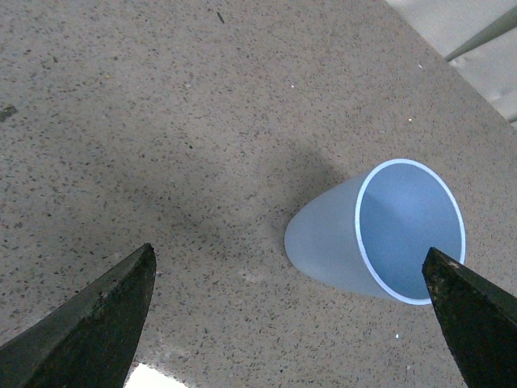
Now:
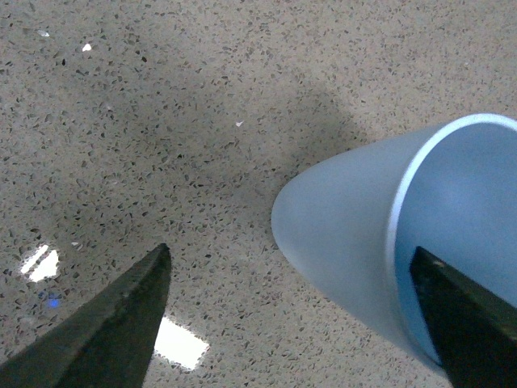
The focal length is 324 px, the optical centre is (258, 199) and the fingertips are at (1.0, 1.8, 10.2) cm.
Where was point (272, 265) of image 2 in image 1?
[289, 278]
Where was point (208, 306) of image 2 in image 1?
[247, 312]
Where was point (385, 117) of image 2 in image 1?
[356, 165]
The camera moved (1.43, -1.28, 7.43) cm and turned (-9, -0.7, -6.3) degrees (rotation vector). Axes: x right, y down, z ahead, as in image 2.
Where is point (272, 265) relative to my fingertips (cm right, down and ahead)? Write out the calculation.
Match in image 1: (289, 278)
Lens distortion: small
Corrected for the turn = (289, 278) rotated by (9, 0.7, 6.3) degrees = (286, 229)
Disparity in y = 229 - 265 = -36 px
Pixels from centre = 229 - 199 = 30 px
Depth = (focal length × move down - pixels from centre × move ahead) / disparity = (324 × (-1.28) - 30 × 7.43) / (-36) = (-414.72 - 222.9) / (-36) = -637.62 / (-36) = 17.7 cm
Right of the camera = (x - centre x) × depth / focal length = (272 - 258) × 17.7 / 324 = 0.8 cm
Down from the camera = (y - centre y) × depth / focal length = (265 - 199) × 17.7 / 324 = 3.6 cm
Offset = (right, down, depth) - fingertips = (0.8, 3.6, 17.7) - (1.0, 1.8, 10.2) = (-0.2, 1.8, 7.5) cm
Between the fingers? no
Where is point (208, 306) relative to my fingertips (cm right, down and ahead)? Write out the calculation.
Match in image 1: (247, 312)
Lens distortion: small
Corrected for the turn = (247, 312) rotated by (9, 0.7, 6.3) degrees = (242, 256)
Disparity in y = 256 - 306 = -50 px
Pixels from centre = 256 - 199 = 57 px
Depth = (focal length × move down - pixels from centre × move ahead) / disparity = (324 × (-1.28) - 57 × 7.43) / (-50) = (-414.72 - 423.51) / (-50) = -838.23 / (-50) = 16.8 cm
Right of the camera = (x - centre x) × depth / focal length = (208 - 258) × 16.8 / 324 = -2.6 cm
Down from the camera = (y - centre y) × depth / focal length = (306 - 199) × 16.8 / 324 = 5.5 cm
Offset = (right, down, depth) - fingertips = (-2.6, 5.5, 16.8) - (1.0, 1.8, 10.2) = (-3.6, 3.7, 6.6) cm
Between the fingers? no
